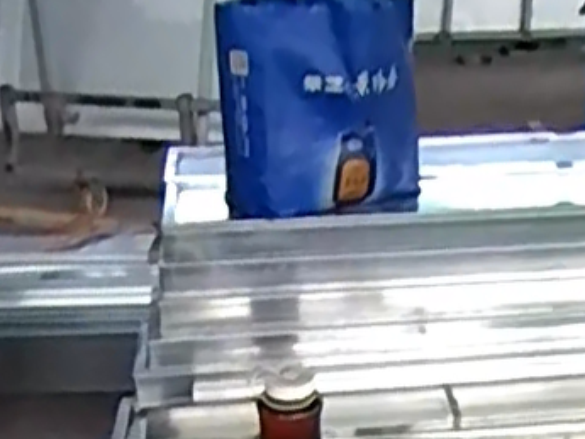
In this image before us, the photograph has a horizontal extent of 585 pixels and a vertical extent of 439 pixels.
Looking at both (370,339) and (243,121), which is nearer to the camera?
(243,121)

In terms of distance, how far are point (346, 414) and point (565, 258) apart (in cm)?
50.3

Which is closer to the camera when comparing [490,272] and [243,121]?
[243,121]

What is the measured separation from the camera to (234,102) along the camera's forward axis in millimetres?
1551

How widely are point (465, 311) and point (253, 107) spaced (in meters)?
0.521

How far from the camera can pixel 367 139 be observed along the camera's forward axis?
63.18 inches

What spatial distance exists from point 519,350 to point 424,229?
0.282m

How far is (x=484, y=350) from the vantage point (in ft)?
5.802

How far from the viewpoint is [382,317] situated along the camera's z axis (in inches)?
69.69

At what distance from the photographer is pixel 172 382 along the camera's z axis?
166.0 cm

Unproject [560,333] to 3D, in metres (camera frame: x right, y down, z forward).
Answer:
(0.474, 0.201, 1.765)

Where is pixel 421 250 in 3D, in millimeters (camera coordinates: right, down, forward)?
(221, 52, 1734)

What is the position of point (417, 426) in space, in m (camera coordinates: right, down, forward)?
(0.195, 0.322, 1.561)

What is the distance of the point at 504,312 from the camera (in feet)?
5.764

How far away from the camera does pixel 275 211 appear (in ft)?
5.277

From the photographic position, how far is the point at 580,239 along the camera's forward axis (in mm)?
1750

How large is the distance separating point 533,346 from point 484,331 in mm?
94

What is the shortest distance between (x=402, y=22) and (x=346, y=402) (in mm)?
602

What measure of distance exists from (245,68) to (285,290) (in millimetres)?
379

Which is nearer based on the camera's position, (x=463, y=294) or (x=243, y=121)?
(x=243, y=121)

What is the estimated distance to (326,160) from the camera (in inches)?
62.09
